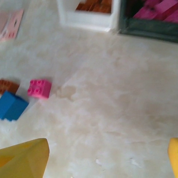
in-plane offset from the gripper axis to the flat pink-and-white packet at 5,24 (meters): left by 0.260, up by 0.065
